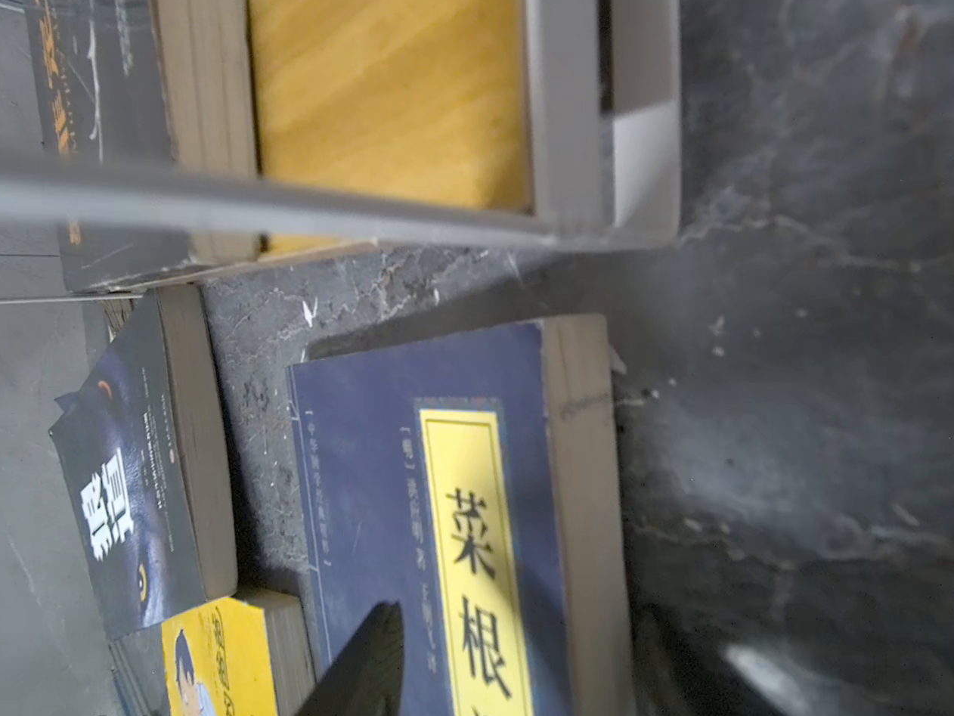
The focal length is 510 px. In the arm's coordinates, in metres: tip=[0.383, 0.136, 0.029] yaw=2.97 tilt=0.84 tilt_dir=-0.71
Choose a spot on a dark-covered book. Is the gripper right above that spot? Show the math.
Dark-covered book: pixel (138, 435)
Spot straight below the gripper: (517, 624)
Gap right in the picture ≈ -0.273 m
Gap up in the picture ≈ -0.014 m, after correcting for the viewing angle (in raw pixels, the point is above the landing spot)
Picture right, in the arm's axes = (cos(yaw), sin(yaw)) = (cos(2.97), sin(2.97)) = (-0.985, 0.171)
Picture up, in the arm's axes = (-sin(yaw), cos(yaw)) = (-0.171, -0.985)
Move = gap right × picture right + gap up × picture up = -0.273 × (-0.985, 0.171) + (-0.014) × (-0.171, -0.985) = (0.271, -0.033) m
Target = tip + move = (0.383, 0.136) + (0.271, -0.033) = (0.654, 0.103) m
Distance to move = √(0.271² + (-0.033)²) = 0.273 m
Lined up (within 0.02 m)? 0.273 ≥ 0.02, so no
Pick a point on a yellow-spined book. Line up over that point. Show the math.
Yellow-spined book: pixel (234, 646)
Spot straight below the gripper: (517, 624)
Gap right in the picture ≈ -0.179 m
Gap up in the picture ≈ -0.090 m
Picture right, in the arm's axes = (cos(yaw), sin(yaw)) = (cos(2.97), sin(2.97)) = (-0.985, 0.171)
Picture up, in the arm's axes = (-sin(yaw), cos(yaw)) = (-0.171, -0.985)
Move = gap right × picture right + gap up × picture up = -0.179 × (-0.985, 0.171) + (-0.090) × (-0.171, -0.985) = (0.192, 0.058) m
Target = tip + move = (0.383, 0.136) + (0.192, 0.058) = (0.575, 0.194) m
Distance to move = √(0.192² + 0.058²) = 0.201 m
Already lined up (within 0.02 m)? 0.201 ≥ 0.02, so no
